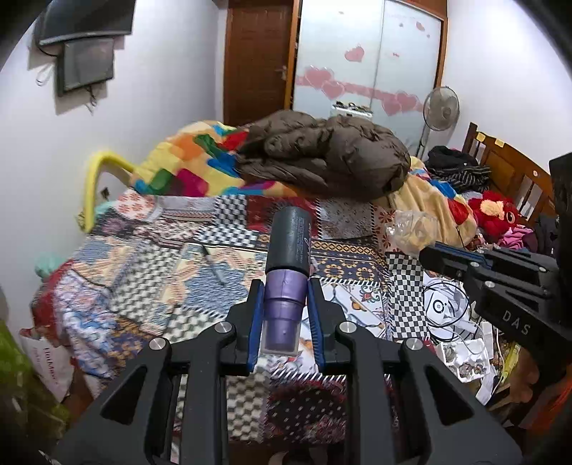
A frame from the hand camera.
How much jaw opening does the black-and-purple tube require? I need it in m.
I'd say 0.021 meters.
i need the depth for the patchwork bedspread near column 139, row 280
I need it in m.
Estimated at 0.395 meters.
What is the distance between the camera and the black-and-purple tube? I need it in m.
The depth is 0.118 meters.
